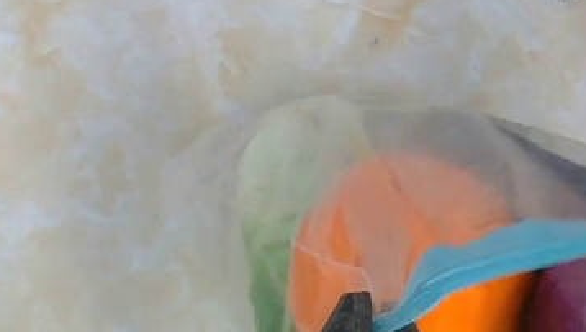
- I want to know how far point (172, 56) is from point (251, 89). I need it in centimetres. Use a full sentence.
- A straight line from point (172, 56) to point (251, 89) would be 4.6 centimetres long.
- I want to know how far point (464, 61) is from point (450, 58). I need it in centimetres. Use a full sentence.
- A straight line from point (464, 61) to point (450, 58) would be 0.9 centimetres long.
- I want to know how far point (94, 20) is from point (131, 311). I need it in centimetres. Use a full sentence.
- A straight line from point (94, 20) to point (131, 311) would be 15.9 centimetres long.
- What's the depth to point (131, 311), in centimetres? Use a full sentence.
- Point (131, 311) lies at roughly 37.6 centimetres from the camera.
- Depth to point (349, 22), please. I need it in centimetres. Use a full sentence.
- From the lens, point (349, 22) is about 43.2 centimetres away.
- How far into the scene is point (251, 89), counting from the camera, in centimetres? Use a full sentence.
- From the viewpoint of this photo, point (251, 89) is 41.3 centimetres away.
